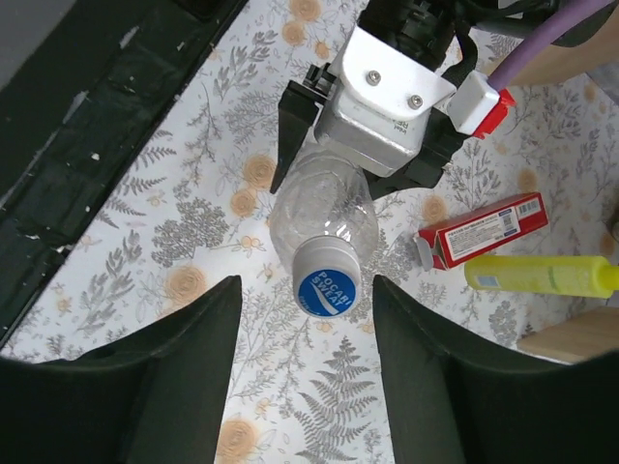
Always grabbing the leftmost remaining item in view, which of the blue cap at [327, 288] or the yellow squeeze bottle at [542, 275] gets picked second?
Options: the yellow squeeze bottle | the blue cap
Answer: the yellow squeeze bottle
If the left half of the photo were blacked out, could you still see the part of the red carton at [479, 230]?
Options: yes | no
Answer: yes
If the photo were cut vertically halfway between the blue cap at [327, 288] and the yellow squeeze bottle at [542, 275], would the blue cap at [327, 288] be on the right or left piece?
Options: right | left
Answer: left
